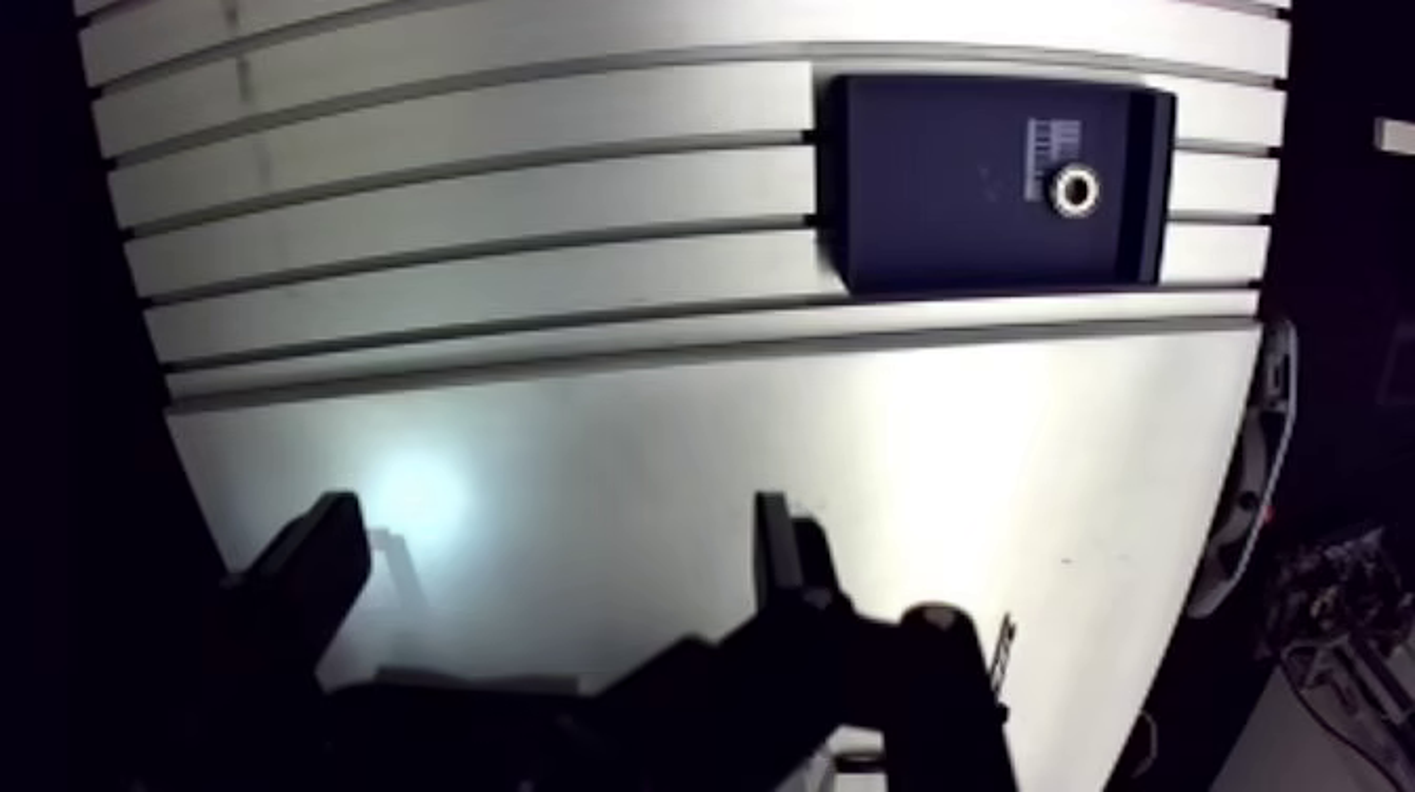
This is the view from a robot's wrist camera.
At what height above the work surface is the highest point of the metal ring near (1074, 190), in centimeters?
1.7 centimetres
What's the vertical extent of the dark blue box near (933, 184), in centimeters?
3.1 centimetres
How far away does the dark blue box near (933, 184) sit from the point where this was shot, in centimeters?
44.1 centimetres
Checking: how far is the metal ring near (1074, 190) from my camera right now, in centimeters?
44.1 centimetres
